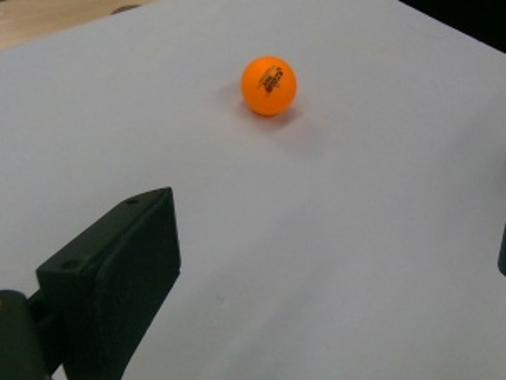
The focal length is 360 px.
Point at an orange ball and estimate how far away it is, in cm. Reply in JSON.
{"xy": [268, 80], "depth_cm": 24.1}
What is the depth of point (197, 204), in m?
0.213
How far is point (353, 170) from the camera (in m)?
0.252
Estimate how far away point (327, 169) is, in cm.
24.8
